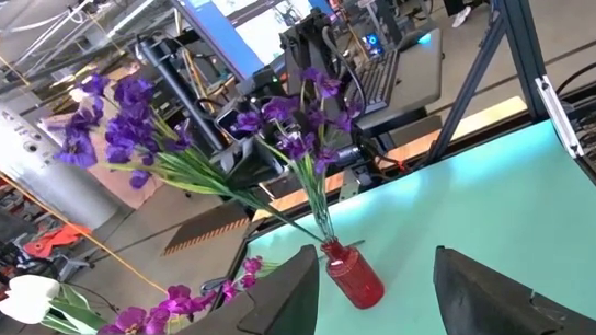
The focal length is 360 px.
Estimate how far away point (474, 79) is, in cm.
62.1
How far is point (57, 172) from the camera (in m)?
4.948
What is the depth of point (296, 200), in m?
0.947
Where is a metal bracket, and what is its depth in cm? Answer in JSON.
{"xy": [553, 105], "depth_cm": 59.4}
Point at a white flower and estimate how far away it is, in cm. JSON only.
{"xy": [34, 289], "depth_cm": 39.7}
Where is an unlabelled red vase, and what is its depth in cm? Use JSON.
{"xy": [351, 273], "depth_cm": 52.1}
